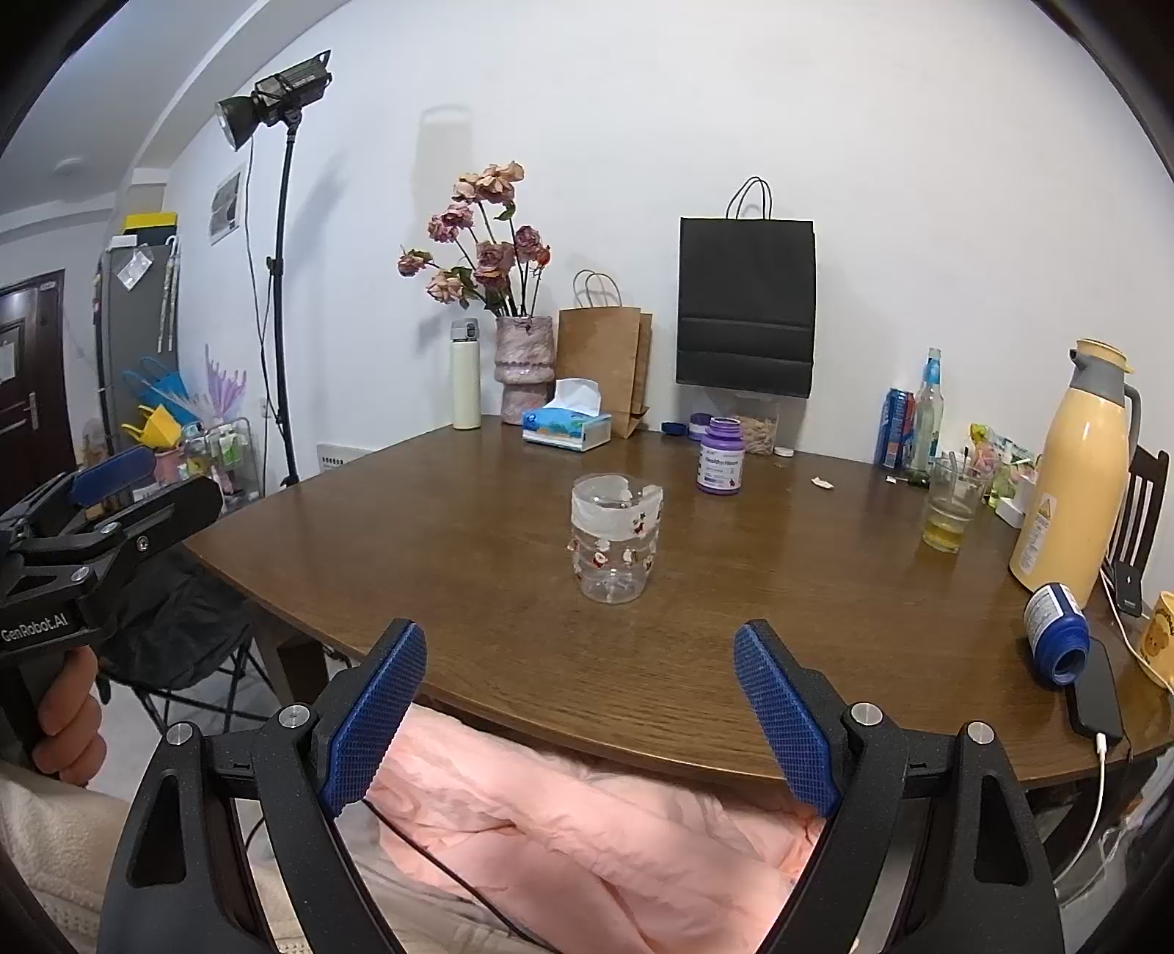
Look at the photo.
Guess the length of the purple bottle. In cm, please. Digits only.
=> 10.3
Which one is more distant from the lens: the brown paper bag @ (605, 343) or the cup @ (613, 508)?
=> brown paper bag
What is the depth value of the tissue box @ (548, 425)? In cm, please. Digits only.
=> 77.9
